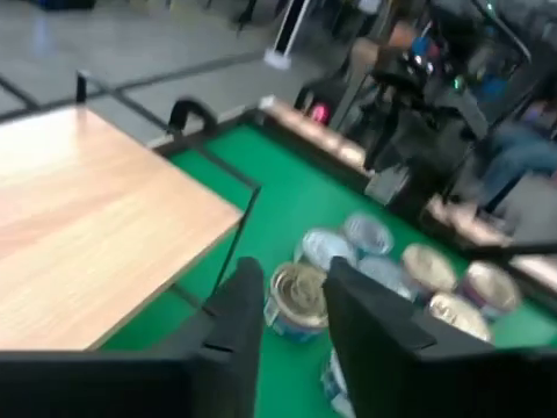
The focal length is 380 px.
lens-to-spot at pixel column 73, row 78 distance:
2.33 m
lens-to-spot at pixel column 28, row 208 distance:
0.24 m
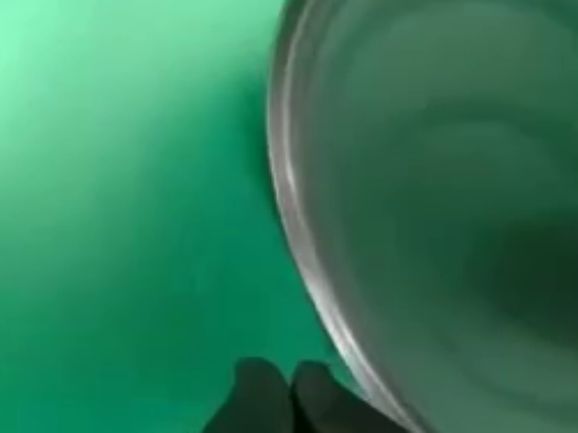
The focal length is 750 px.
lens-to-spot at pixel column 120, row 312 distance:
0.12 m
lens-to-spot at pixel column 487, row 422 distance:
0.12 m
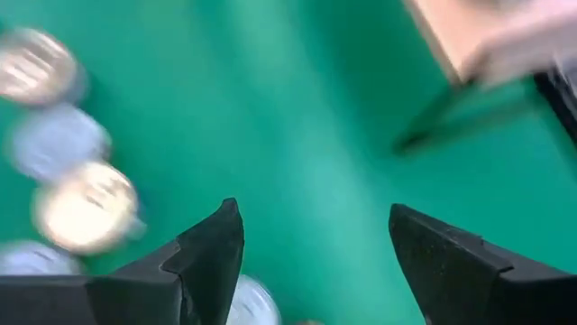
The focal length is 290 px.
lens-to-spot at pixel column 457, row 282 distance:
0.07 m
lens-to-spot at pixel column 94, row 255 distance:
0.31 m
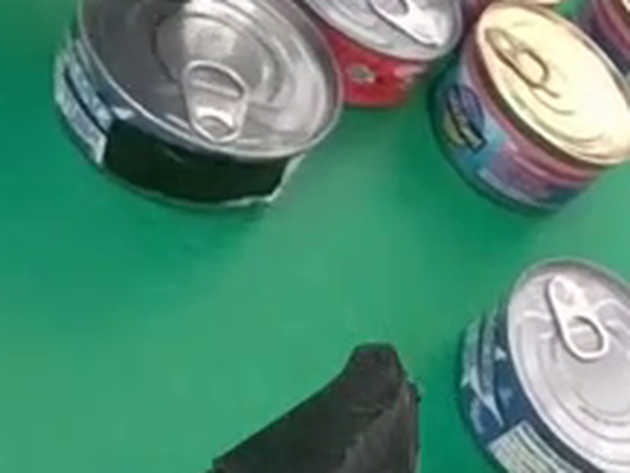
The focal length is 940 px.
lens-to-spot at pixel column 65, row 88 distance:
0.31 m
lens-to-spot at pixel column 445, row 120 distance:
0.39 m
